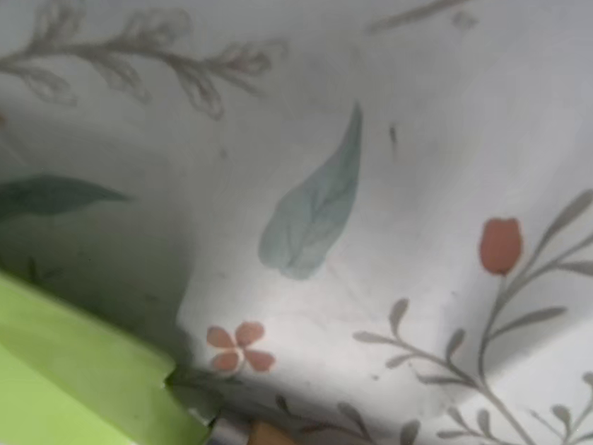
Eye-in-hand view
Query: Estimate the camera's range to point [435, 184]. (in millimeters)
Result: 76 mm.
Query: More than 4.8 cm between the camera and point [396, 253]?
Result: Yes.
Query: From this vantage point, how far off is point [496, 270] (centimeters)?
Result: 8.3 cm.
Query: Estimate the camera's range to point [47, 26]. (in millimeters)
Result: 71 mm.
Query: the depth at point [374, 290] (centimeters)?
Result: 8.8 cm.
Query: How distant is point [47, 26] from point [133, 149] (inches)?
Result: 0.8 in.
